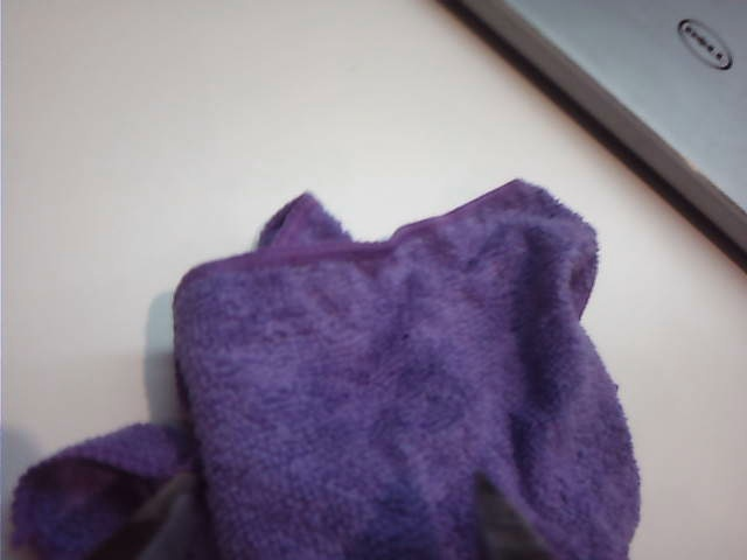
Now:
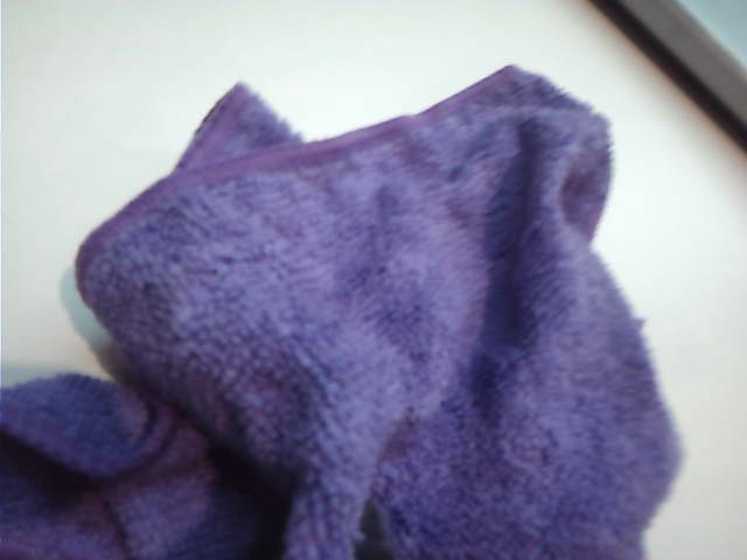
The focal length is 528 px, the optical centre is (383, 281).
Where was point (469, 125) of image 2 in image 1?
[483, 224]
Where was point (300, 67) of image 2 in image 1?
[344, 173]
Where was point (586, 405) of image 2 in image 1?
[584, 458]
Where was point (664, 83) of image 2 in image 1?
[639, 174]
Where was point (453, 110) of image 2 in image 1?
[471, 212]
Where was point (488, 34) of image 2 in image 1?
[492, 139]
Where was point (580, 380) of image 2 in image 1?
[580, 439]
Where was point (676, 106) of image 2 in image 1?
[650, 194]
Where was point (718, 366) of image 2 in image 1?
[694, 420]
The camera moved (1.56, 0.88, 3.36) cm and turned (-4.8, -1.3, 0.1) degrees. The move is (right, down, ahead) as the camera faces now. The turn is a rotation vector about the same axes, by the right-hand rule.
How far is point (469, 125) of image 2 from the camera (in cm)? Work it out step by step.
In image 1: (483, 224)
Lens distortion: small
With the camera's turn undone = (483, 224) rotated by (4.8, 1.3, -0.1) degrees = (497, 178)
Disparity in y = 178 - 125 = 53 px
Pixels from centre = 178 - 281 = -103 px
Depth = (focal length * move down - pixels from centre * move ahead) / disparity = (528 * 0.88 - (-103) * 3.36) / 53 = (464.64 - (-346.08)) / 53 = 810.72 / 53 = 15.3 cm
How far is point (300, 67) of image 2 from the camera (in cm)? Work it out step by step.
In image 1: (344, 173)
Lens distortion: small
With the camera's turn undone = (344, 173) rotated by (4.8, 1.3, -0.1) degrees = (355, 126)
Disparity in y = 126 - 67 = 59 px
Pixels from centre = 126 - 281 = -155 px
Depth = (focal length * move down - pixels from centre * move ahead) / disparity = (528 * 0.88 - (-155) * 3.36) / 59 = (464.64 - (-520.8)) / 59 = 985.44 / 59 = 16.7 cm
